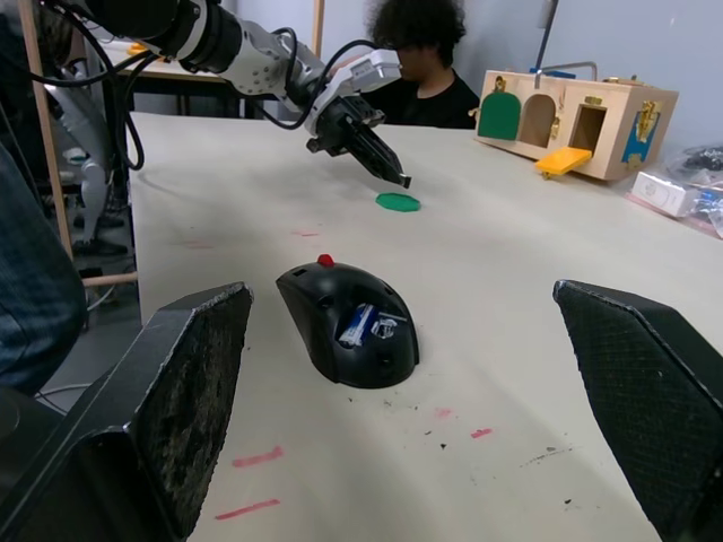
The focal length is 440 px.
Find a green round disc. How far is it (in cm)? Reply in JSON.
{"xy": [395, 202], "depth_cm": 47.0}
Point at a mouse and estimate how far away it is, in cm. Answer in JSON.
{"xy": [355, 324], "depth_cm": 23.5}
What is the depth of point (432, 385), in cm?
22.5
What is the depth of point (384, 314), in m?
0.243
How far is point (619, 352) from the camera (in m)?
0.078
